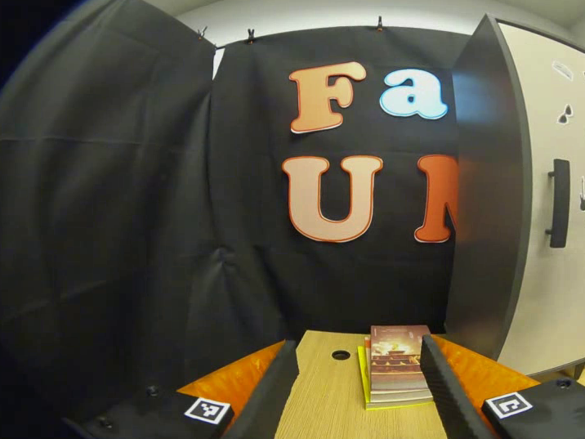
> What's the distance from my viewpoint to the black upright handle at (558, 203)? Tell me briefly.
Roughly 20.4 cm.
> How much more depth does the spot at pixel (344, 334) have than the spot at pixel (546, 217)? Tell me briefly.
by 57.9 cm
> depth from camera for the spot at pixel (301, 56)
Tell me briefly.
81.8 cm.
